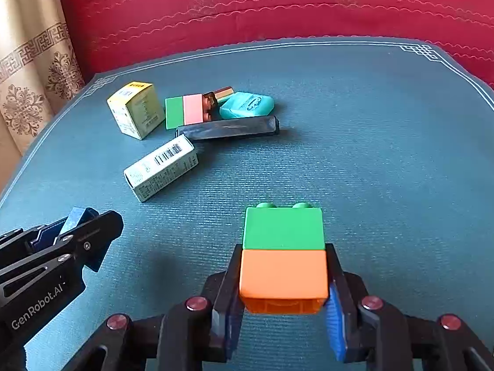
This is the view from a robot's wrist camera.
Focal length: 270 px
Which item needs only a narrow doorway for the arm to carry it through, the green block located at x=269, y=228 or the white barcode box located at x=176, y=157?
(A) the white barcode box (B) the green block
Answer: B
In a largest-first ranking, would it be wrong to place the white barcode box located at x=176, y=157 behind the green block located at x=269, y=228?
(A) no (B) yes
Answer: B
